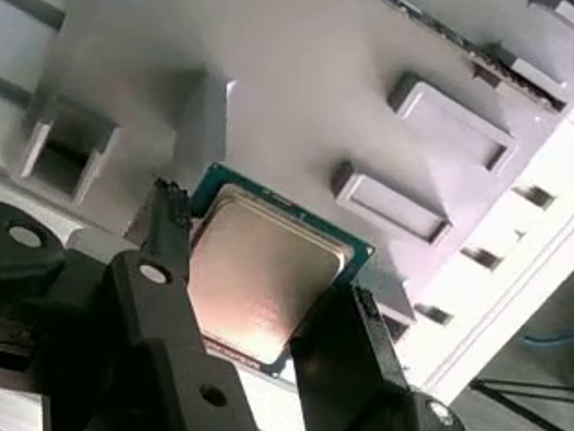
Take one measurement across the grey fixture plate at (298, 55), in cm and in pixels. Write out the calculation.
Real size ≈ 21.5 cm
Opposite edges: (73, 6), (565, 113)
Size in the image = √((565 − 73)² + (113 − 6)²) = 504 px
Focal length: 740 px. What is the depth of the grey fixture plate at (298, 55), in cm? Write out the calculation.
Distance from the camera = focal length × real size / size in the image = 740 × 21.5 / 504 = 31.6 cm
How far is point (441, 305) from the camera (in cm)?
39.7
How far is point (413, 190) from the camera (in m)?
0.35
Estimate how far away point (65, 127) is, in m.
0.33
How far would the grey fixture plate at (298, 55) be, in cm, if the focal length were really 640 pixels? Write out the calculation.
Distance from the camera = focal length × real size / size in the image = 640 × 21.5 / 504 = 27.3 cm
